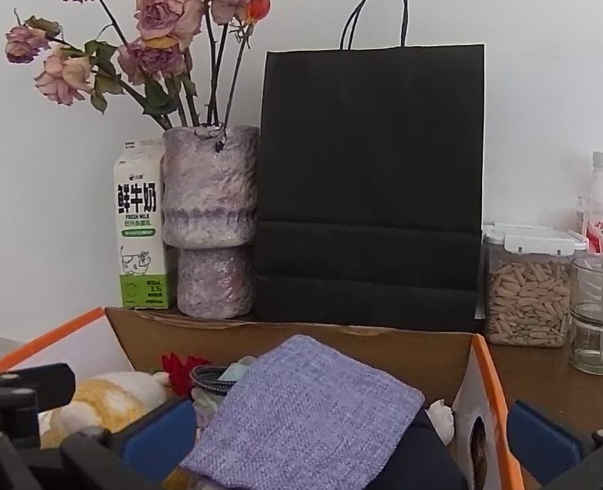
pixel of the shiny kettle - can't see any shiny kettle
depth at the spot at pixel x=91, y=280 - 81.5 centimetres
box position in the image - x=288, y=346
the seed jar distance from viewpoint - 47.9 centimetres
